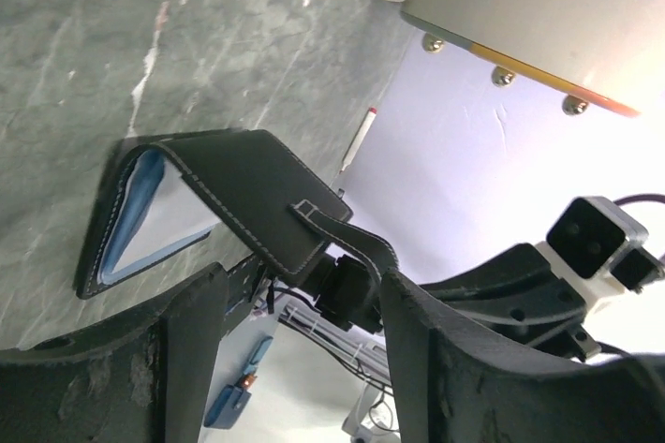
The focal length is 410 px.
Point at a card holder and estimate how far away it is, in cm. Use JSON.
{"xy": [186, 181], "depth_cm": 15.4}
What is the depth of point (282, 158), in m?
0.211
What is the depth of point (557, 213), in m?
0.716
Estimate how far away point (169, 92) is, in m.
0.168
